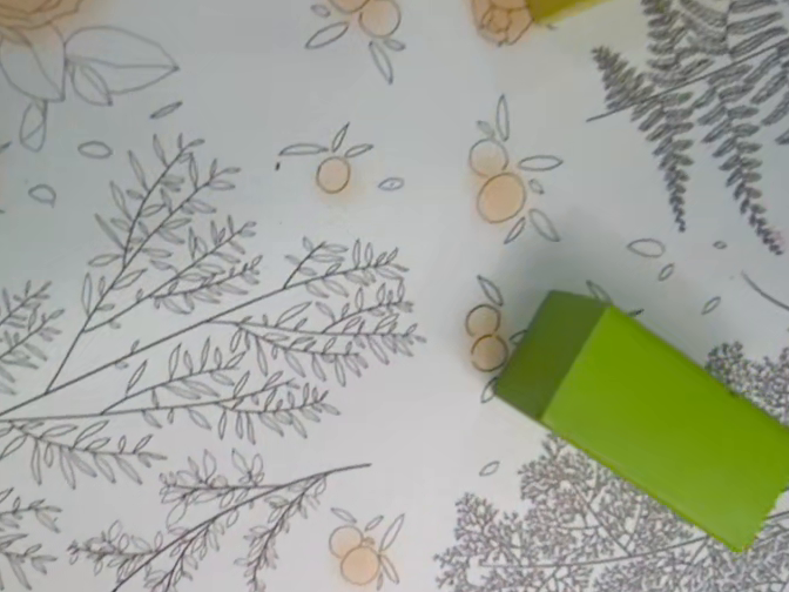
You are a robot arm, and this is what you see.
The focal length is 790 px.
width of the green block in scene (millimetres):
29
